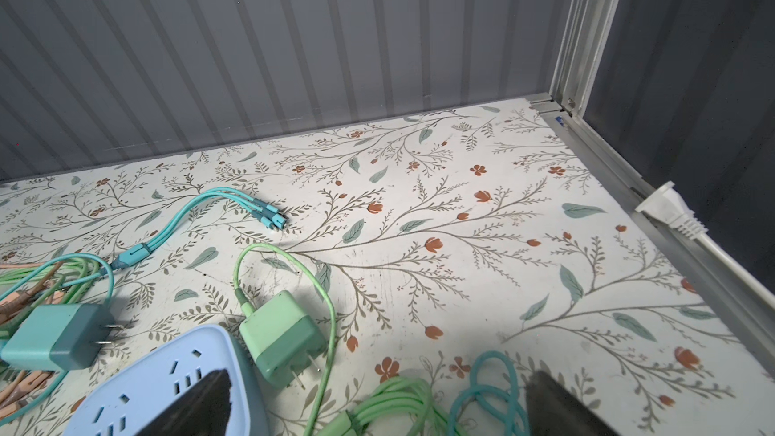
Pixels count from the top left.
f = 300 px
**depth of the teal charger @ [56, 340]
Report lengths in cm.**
21.7 centimeters

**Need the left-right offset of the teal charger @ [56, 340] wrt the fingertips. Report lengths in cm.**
left 23.0 centimeters

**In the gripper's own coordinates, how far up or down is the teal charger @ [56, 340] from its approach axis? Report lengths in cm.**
down 8.6 centimeters

